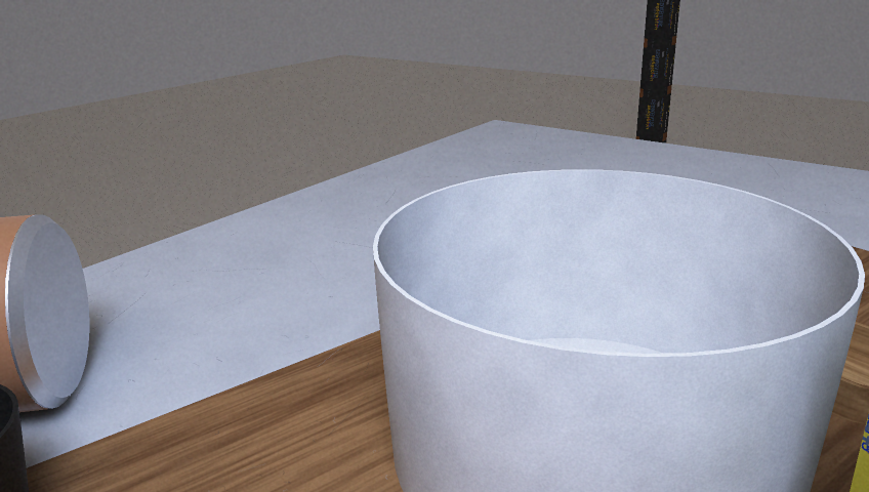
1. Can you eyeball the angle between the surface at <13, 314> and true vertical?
About 18°.
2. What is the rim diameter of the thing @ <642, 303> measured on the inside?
About 161 mm.
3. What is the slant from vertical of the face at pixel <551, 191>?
About 1°.
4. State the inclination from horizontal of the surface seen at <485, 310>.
About 88°.
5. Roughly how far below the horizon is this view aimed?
About 23°.
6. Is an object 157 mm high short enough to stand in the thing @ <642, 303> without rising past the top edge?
No.
